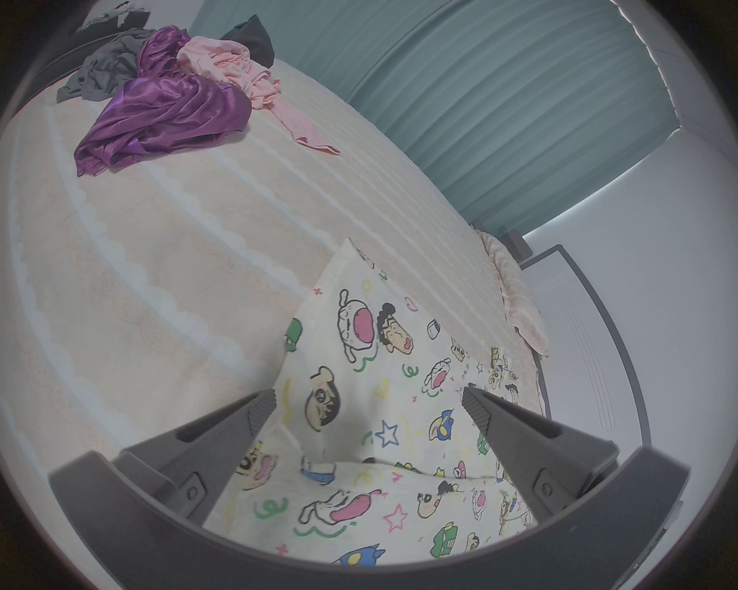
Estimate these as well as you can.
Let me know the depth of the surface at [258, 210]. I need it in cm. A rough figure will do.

18 centimetres

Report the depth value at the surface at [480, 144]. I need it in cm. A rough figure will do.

97 centimetres

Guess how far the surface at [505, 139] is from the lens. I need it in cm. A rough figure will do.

89 centimetres

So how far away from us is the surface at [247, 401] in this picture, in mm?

71 millimetres

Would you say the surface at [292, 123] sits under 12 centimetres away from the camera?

no

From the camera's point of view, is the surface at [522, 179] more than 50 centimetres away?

yes

